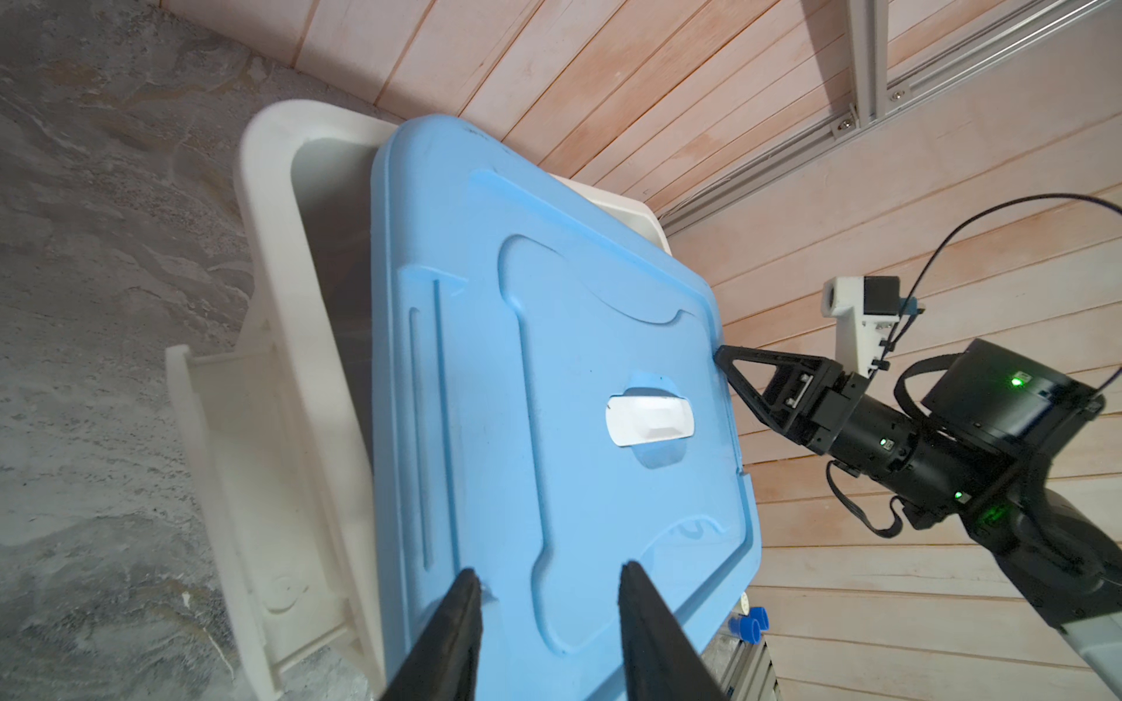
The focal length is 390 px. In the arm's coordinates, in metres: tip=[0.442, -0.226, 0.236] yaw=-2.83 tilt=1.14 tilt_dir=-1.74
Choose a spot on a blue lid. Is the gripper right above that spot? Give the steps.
Blue lid: at (547, 364)
Spot straight below the gripper: (446, 587)
Error right in the picture ≈ 0.036 m
Error up in the picture ≈ 0.082 m
Picture right, in the arm's axes = (cos(yaw), sin(yaw)) = (cos(-2.83), sin(-2.83)) = (-0.952, -0.307)
Picture up, in the arm's axes = (-sin(yaw), cos(yaw)) = (0.307, -0.952)
Move = error right * picture right + error up * picture up = 0.036 * (-0.952, -0.307) + 0.082 * (0.307, -0.952) = (-0.009, -0.089) m
Target = tip + move = (0.442, -0.226) + (-0.009, -0.089) = (0.433, -0.315) m
Length of the move = sqrt((-0.009)^2 + (-0.089)^2) = 0.089 m
Lined up (within 0.02 m)? 0.089 >= 0.02, so no
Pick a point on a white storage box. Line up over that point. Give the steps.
White storage box: at (273, 364)
Spot straight below the gripper: (446, 587)
Error right in the picture ≈ -0.058 m
Error up in the picture ≈ 0.059 m
Picture right, in the arm's axes = (cos(yaw), sin(yaw)) = (cos(-2.83), sin(-2.83)) = (-0.952, -0.307)
Picture up, in the arm's axes = (-sin(yaw), cos(yaw)) = (0.307, -0.952)
Move = error right * picture right + error up * picture up = -0.058 * (-0.952, -0.307) + 0.059 * (0.307, -0.952) = (0.073, -0.038) m
Target = tip + move = (0.442, -0.226) + (0.073, -0.038) = (0.515, -0.264) m
Length of the move = sqrt(0.073^2 + (-0.038)^2) = 0.082 m
Already lined up (within 0.02 m)? 0.082 >= 0.02, so no
